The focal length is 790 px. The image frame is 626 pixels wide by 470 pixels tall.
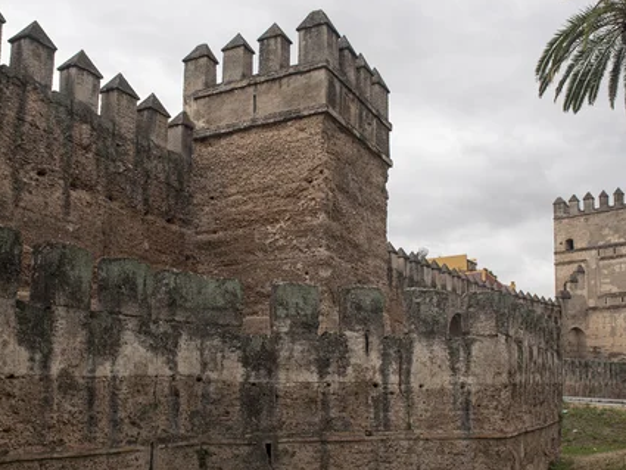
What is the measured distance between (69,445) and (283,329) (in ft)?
9.83

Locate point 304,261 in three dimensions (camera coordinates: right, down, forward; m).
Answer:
(-0.14, 0.40, 12.07)

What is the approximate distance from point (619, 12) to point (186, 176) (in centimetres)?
880

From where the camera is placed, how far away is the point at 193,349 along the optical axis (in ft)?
29.5

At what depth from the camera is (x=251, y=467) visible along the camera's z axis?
9360mm

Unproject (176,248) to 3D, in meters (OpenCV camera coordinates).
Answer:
(-2.23, 0.21, 12.80)

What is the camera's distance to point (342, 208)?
12.7m

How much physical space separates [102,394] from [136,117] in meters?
5.46

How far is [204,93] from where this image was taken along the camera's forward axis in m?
13.5

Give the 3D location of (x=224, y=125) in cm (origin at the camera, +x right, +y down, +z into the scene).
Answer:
(-148, -183, 1317)

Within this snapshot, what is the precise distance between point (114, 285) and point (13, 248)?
1261 millimetres

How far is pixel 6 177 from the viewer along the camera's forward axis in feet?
32.7

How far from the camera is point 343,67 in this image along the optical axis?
13400mm

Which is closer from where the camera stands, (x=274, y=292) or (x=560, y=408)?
(x=274, y=292)

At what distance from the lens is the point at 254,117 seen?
12.9 m

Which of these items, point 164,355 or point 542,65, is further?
point 542,65

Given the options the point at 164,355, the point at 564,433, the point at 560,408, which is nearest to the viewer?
the point at 164,355

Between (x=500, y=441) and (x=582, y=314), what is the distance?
107 ft

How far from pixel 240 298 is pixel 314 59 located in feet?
15.7

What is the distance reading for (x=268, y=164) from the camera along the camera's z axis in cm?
1268

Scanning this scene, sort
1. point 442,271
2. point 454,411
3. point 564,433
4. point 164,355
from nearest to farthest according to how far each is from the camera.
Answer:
1. point 164,355
2. point 454,411
3. point 564,433
4. point 442,271

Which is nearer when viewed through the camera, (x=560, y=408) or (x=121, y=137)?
(x=121, y=137)

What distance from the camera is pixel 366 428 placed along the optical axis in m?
9.86
